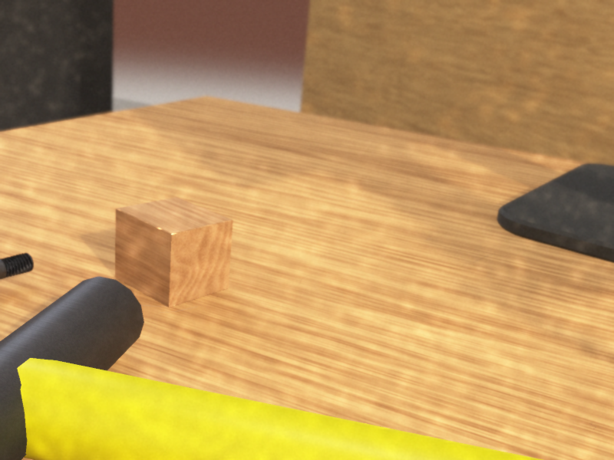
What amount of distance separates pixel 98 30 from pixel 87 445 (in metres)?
1.69

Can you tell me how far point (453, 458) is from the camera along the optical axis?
16.1cm

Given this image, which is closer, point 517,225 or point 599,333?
point 599,333

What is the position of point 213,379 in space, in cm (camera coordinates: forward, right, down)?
(23.1, -3.0, 4.8)

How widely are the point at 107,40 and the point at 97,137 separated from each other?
1328mm

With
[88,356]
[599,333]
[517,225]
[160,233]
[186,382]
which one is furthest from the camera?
[517,225]

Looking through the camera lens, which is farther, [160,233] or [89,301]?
[160,233]

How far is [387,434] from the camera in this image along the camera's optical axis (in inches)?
6.59

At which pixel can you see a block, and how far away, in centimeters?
[173, 250], 26.9 centimeters

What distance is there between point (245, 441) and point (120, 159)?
34.8cm

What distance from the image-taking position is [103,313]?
0.21m

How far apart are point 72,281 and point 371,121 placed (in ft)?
14.99

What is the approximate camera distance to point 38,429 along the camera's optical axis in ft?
0.56

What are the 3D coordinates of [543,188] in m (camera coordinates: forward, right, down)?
(0.473, 0.156, -0.027)

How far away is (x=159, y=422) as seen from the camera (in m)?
0.17

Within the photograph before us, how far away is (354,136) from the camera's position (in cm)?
62.9

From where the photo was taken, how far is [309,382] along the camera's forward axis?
0.23 metres

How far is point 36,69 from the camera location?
777 millimetres
